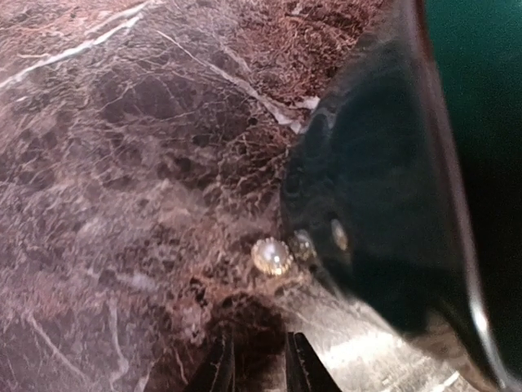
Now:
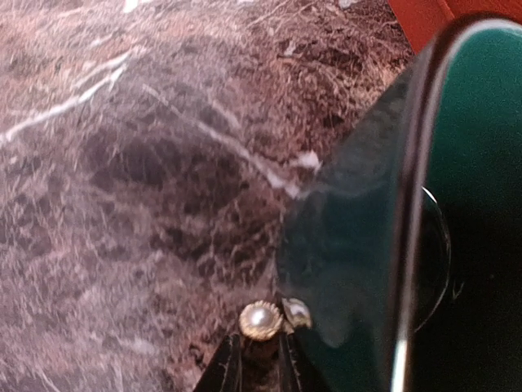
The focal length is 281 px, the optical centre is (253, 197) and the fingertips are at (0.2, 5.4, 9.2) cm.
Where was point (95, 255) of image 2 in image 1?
[100, 185]
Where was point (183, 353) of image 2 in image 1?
[184, 288]
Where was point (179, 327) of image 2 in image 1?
[181, 258]
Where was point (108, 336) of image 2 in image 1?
[105, 271]
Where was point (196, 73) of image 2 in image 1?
[209, 23]
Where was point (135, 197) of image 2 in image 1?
[145, 129]
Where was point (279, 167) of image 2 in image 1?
[285, 107]
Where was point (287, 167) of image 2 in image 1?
[293, 108]
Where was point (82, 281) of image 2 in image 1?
[84, 212]
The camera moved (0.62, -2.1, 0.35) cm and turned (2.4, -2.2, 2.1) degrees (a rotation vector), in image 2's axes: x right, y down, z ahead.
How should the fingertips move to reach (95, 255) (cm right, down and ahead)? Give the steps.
Same point in image 1: (100, 185)
Lens distortion: too large to triangulate
Estimated depth: about 9.7 cm
Right of the camera: about -6.2 cm
Down from the camera: about 2.3 cm
From the fingertips = (right, down, depth) - fingertips = (-6.2, 2.3, 9.7) - (0.2, 5.4, 9.2) = (-6.4, -3.1, 0.5) cm
Between the fingers? no
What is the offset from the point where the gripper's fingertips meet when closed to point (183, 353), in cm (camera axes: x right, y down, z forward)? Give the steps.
Same point in image 1: (184, 288)
Lens distortion: too large to triangulate
Estimated depth: about 9.4 cm
Right of the camera: about -2.7 cm
Down from the camera: about 5.9 cm
From the fingertips = (right, down, depth) - fingertips = (-2.7, 5.9, 9.4) - (0.2, 5.4, 9.2) = (-2.9, 0.5, 0.2) cm
Between the fingers? maybe
